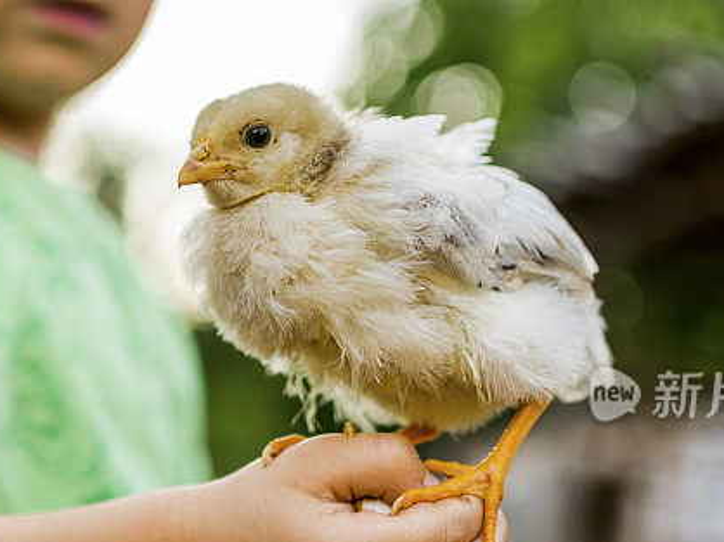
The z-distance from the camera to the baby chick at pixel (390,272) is 41.9 centimetres.
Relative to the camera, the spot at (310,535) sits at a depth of 39.2 centimetres.
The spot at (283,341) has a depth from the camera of 43.4 centimetres.
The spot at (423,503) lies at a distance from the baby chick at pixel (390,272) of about 6.4 centimetres.
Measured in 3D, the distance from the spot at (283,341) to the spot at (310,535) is 6.7 centimetres.
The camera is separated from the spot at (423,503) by 41.3 centimetres.
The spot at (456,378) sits 43.5 centimetres from the camera.
